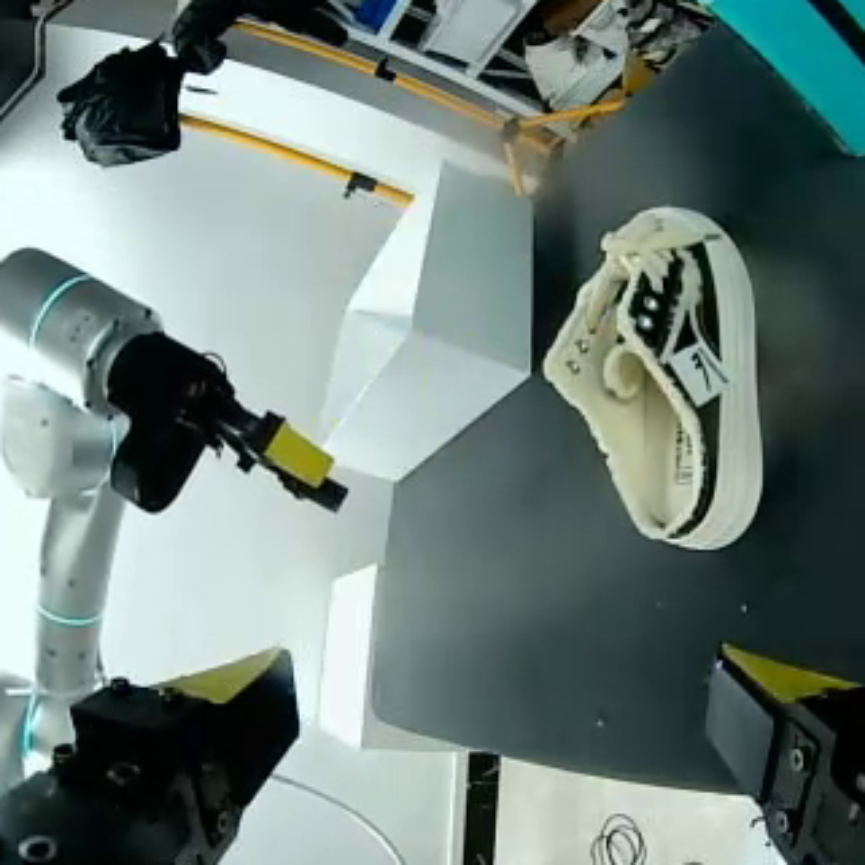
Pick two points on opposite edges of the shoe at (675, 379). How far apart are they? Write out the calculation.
Physical size ≈ 12.9 cm
Opposite edges: (554, 385), (756, 376)
Size in the image = √((756 − 554)² + (385 − 376)²) = 202 px
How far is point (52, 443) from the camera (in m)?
0.36
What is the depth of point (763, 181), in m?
0.36
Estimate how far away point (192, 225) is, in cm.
162.4
